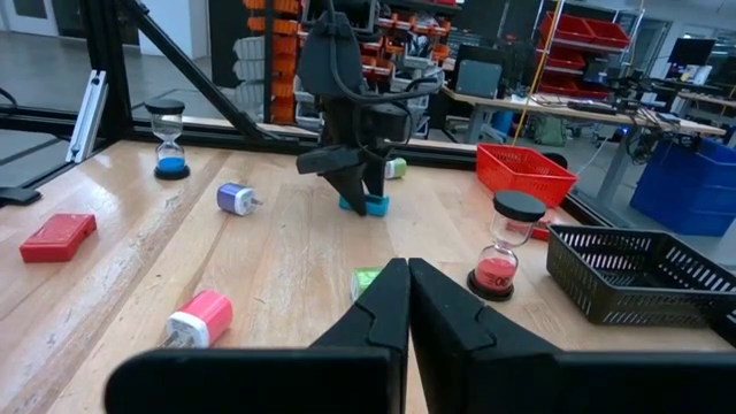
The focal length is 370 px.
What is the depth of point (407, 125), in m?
0.433
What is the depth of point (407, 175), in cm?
63.2
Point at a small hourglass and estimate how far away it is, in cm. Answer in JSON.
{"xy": [165, 108], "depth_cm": 46.7}
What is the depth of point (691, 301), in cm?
32.8
